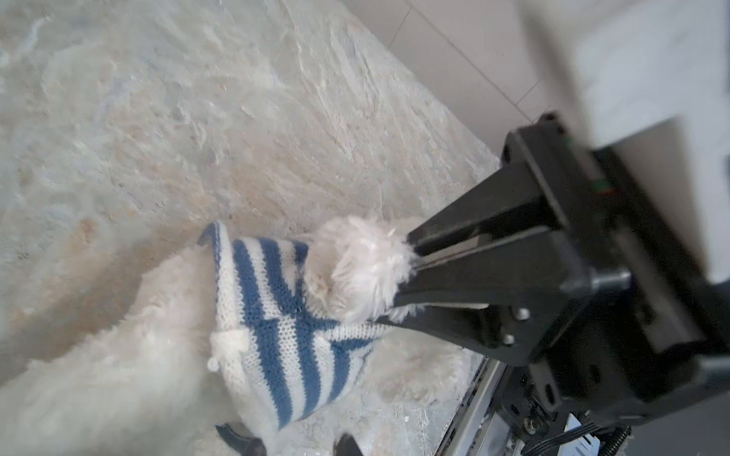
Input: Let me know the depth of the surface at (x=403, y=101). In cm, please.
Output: approx. 56.4 cm
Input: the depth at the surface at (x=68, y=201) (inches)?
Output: approx. 9.3 in
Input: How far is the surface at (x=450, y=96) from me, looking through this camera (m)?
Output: approx. 0.671 m
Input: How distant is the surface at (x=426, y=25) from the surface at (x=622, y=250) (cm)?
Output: approx. 62.1 cm
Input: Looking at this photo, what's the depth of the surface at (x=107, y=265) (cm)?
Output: approx. 22.9 cm
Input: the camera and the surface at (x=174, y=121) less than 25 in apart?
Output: yes
